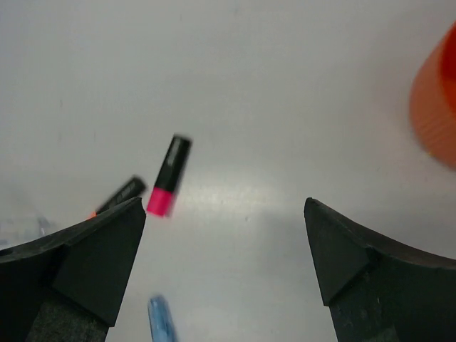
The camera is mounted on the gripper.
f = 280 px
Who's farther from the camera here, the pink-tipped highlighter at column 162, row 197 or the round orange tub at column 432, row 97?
The pink-tipped highlighter, by depth.
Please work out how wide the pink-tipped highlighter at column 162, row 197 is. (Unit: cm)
Just about 2.6 cm.
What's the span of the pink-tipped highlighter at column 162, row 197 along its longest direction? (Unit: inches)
I make the pink-tipped highlighter at column 162, row 197 about 4.0 in.
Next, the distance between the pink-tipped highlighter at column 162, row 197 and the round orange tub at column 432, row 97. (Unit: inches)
approx 11.5 in
